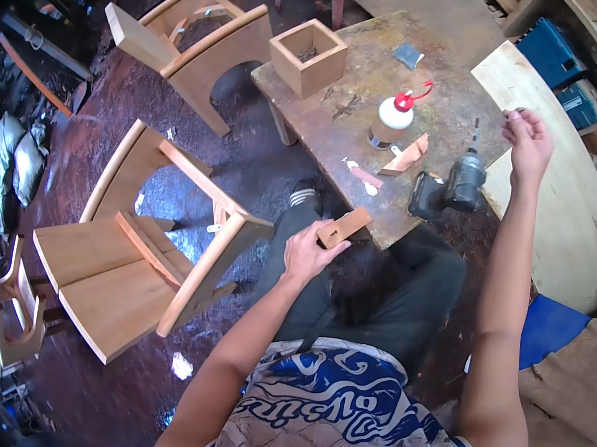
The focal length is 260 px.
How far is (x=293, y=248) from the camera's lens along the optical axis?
19.64 inches

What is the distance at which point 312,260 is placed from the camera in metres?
0.489

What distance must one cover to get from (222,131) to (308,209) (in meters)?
0.801

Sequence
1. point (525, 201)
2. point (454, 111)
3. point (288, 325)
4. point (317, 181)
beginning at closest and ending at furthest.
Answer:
1. point (525, 201)
2. point (288, 325)
3. point (454, 111)
4. point (317, 181)

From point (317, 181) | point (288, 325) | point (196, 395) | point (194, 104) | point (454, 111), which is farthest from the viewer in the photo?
point (317, 181)

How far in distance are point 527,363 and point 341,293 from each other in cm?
102.5

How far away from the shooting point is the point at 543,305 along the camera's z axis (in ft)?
2.945

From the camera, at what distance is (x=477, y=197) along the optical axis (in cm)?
35.0

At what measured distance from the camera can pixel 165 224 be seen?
1168 millimetres

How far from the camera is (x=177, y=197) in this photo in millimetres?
1196

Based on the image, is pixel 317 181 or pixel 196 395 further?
pixel 317 181

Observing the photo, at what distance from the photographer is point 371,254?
3.565 ft

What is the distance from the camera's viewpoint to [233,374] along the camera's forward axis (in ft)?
1.183

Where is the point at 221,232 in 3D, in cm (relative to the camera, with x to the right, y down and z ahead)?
(-16.5, 1.9, 53.4)

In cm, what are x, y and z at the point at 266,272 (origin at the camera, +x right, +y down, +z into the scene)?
(-7.0, 10.7, 55.5)

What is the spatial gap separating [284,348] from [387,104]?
0.547 metres

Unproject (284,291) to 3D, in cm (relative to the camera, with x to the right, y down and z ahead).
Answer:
(-2.7, 12.6, 46.8)

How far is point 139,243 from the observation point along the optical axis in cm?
71.7

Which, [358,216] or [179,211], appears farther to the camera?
[179,211]

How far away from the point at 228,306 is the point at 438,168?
1028 millimetres

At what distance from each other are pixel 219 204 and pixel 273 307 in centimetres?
36.5

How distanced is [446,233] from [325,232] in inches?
34.39

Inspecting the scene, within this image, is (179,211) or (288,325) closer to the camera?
(288,325)
